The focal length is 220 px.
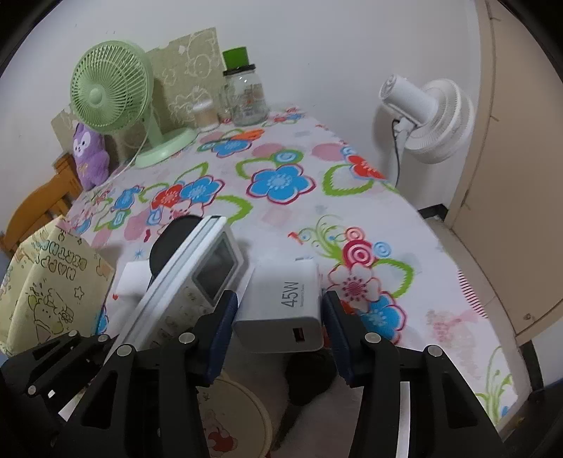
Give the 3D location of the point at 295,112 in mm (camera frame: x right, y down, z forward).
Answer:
(37, -314, 464)

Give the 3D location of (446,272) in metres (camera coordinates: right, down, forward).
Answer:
(0.143, 0.027, 0.144)

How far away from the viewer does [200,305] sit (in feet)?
0.405

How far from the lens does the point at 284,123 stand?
411mm

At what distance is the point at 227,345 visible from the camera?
0.295ft

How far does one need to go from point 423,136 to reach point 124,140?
87.3 centimetres

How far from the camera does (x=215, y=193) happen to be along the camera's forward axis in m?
0.268

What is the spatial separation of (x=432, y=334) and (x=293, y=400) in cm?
10.6

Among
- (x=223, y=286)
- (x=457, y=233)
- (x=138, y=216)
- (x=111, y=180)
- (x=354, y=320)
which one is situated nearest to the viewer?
(x=354, y=320)

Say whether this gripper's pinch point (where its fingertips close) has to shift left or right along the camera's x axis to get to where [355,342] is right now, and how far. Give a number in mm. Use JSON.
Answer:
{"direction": "right", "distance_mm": 29}

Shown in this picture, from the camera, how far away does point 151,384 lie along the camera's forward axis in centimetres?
6.3

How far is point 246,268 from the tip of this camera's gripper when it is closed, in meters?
0.062

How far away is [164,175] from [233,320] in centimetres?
34.8

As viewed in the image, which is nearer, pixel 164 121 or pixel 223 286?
pixel 223 286

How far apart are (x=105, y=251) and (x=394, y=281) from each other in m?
0.350

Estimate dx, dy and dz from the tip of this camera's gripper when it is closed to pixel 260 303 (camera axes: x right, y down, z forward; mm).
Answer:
(-11, -4, -20)

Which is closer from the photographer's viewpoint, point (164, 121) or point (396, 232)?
point (396, 232)

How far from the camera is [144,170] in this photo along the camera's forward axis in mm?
401

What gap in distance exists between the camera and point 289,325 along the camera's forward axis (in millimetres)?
98

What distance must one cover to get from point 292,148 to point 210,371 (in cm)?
32.1

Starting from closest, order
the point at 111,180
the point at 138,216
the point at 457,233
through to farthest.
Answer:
the point at 138,216
the point at 111,180
the point at 457,233

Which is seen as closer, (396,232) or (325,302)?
(325,302)

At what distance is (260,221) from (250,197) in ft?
0.154

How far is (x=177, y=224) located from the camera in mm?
176

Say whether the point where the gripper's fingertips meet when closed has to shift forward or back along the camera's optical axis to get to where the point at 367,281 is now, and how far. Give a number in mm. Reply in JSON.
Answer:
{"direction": "forward", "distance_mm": 27}

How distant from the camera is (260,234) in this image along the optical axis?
8.14 inches

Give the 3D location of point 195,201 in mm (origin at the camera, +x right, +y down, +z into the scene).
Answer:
(-110, -52, 265)
